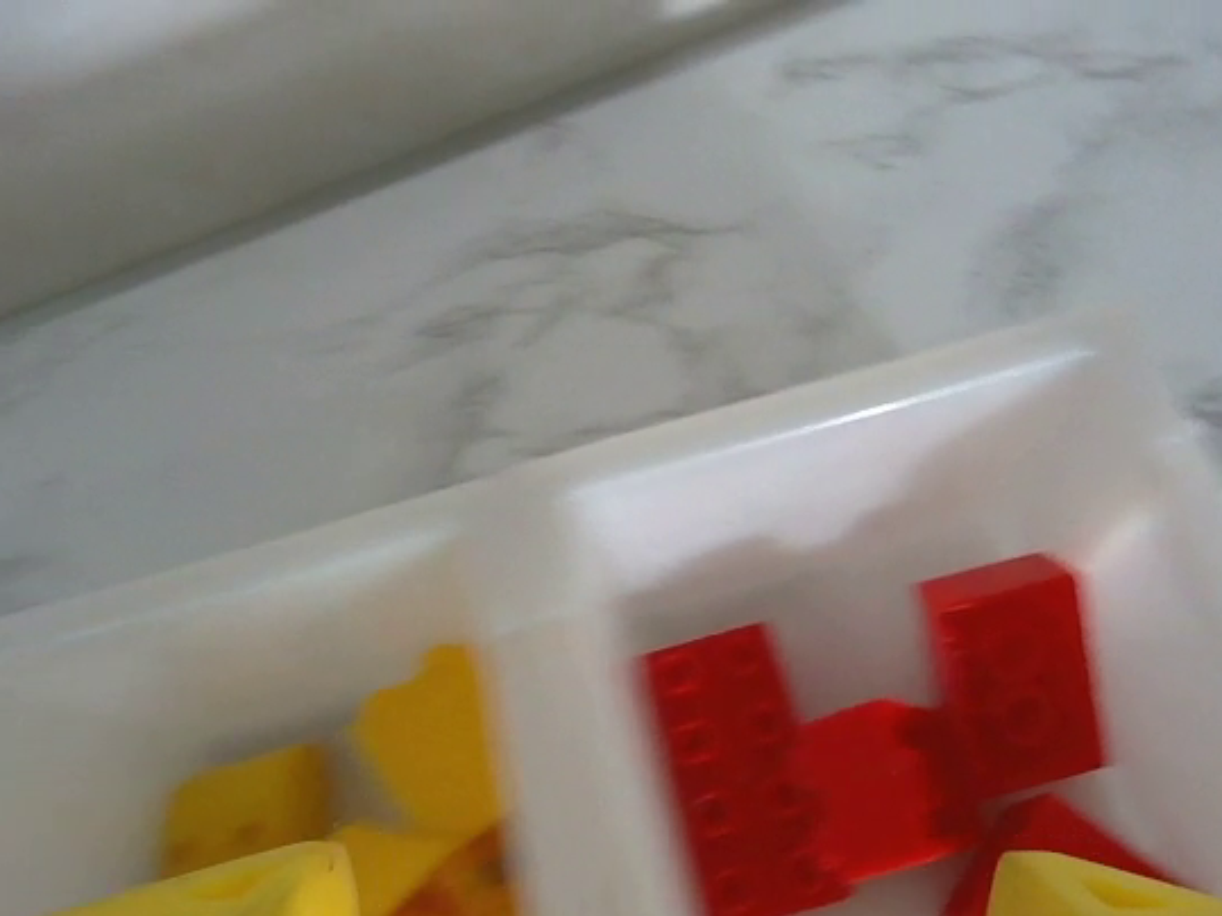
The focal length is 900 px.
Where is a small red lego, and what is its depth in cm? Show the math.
Location: (878, 760)
Endpoints: (854, 708), (913, 865)
Size in pixels = √((913 - 854)² + (865 - 708)²) = 168 px
Real size ≈ 3.1 cm
Distance = focal length · real size / size in pixels = 900 · 3.1 / 168 = 16.6 cm
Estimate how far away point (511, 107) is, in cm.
32.8
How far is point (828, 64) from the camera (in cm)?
30.3
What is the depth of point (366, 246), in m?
0.298
